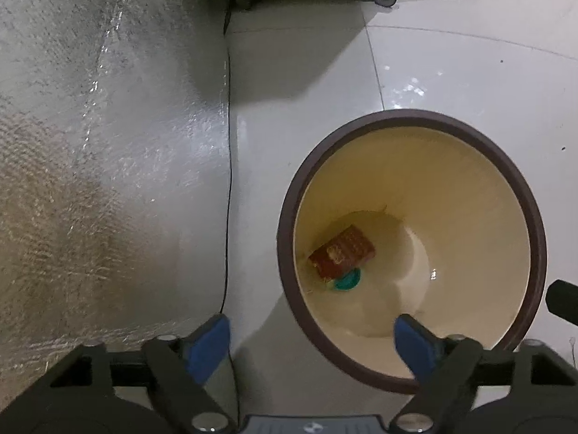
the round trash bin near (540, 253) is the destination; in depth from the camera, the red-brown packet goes closer
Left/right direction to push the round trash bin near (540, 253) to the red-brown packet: left.
